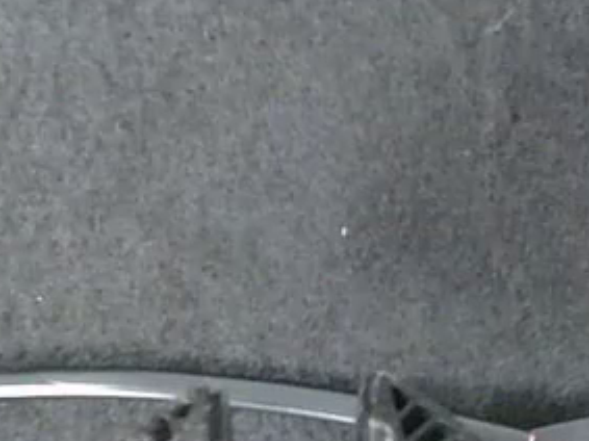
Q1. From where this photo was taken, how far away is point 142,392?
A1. 152 millimetres

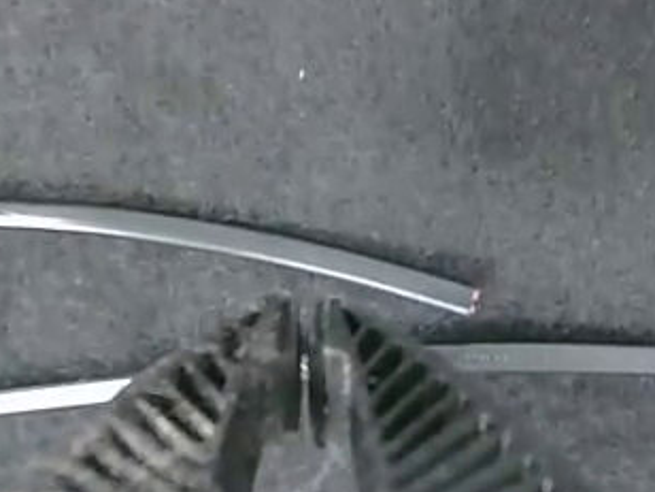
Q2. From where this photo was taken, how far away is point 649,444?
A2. 162 millimetres

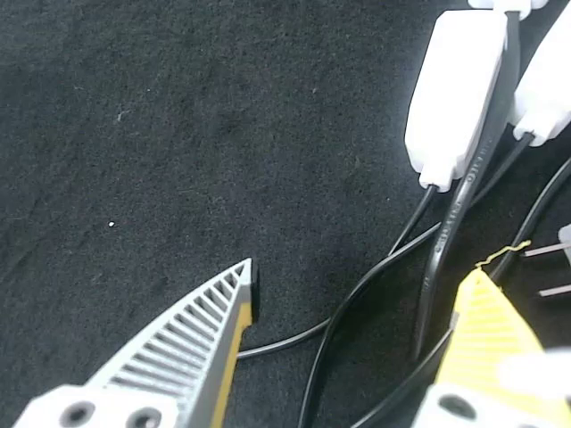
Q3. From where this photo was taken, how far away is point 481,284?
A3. 117 millimetres

